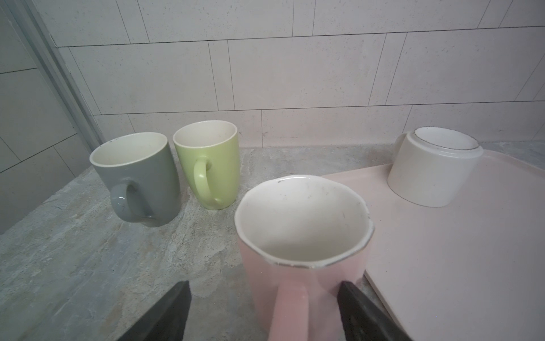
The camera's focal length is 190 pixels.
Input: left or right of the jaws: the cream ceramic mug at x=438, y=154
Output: right
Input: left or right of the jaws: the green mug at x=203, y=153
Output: left
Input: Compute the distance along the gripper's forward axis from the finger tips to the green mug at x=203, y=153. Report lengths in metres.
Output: 0.141 metres
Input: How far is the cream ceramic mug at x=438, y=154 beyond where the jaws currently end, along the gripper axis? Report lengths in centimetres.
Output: 16.3 centimetres
